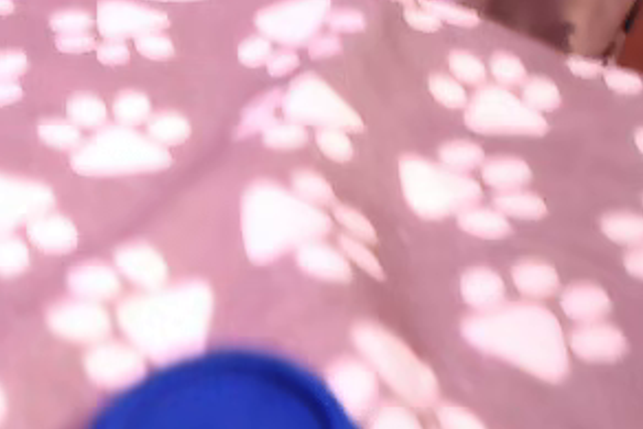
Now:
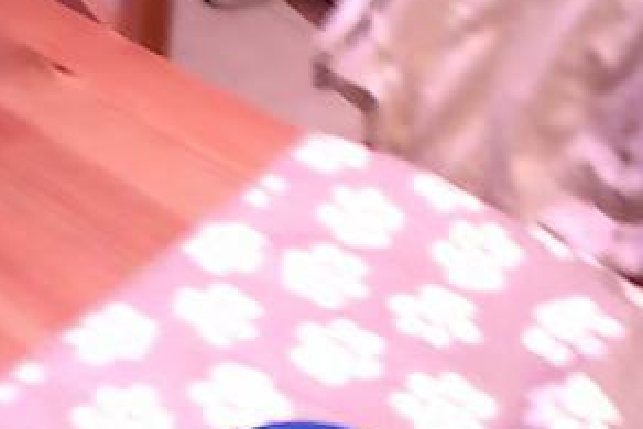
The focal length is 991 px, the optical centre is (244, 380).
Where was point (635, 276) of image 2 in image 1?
hidden
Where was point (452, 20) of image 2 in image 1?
out of view
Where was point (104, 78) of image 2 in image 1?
out of view
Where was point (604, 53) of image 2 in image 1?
out of view
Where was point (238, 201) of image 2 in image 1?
out of view
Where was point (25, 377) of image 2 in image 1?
out of view
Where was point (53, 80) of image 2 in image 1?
out of view
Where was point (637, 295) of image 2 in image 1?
out of view
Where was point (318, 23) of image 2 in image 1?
out of view
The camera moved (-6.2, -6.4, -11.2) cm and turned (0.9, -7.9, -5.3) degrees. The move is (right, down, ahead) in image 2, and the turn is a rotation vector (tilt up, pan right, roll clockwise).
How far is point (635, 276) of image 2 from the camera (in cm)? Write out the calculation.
Match in image 1: hidden, so can't triangulate
Estimated depth ≈ 52.9 cm
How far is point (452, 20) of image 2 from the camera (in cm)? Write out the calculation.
Match in image 1: out of view, so can't triangulate
Estimated depth ≈ 55.5 cm
